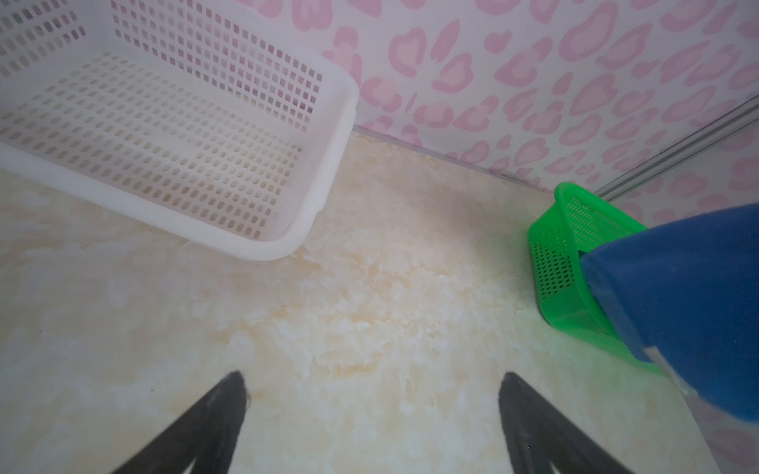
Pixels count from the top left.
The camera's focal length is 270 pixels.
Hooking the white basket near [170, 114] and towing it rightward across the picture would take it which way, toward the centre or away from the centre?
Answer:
Toward the centre
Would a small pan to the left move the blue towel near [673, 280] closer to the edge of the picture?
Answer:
Yes
